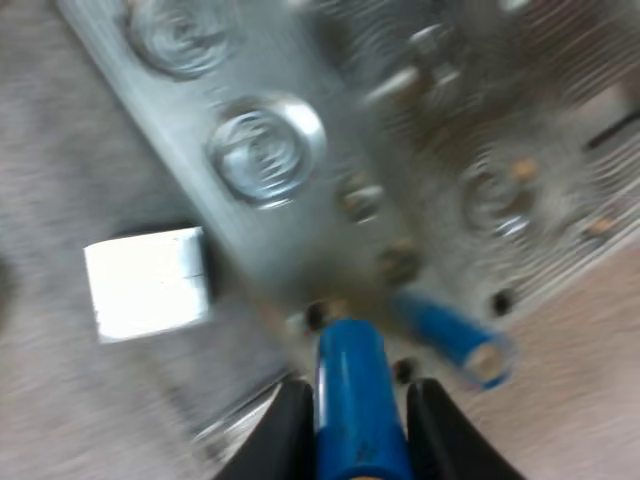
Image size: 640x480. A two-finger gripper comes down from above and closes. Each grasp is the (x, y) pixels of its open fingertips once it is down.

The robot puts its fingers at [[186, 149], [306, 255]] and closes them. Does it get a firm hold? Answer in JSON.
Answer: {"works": false, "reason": "misses"}

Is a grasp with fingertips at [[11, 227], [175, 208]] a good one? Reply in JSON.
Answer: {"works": false, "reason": "finger_hits_object"}

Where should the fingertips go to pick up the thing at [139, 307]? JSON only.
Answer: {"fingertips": [[77, 290], [232, 263]]}

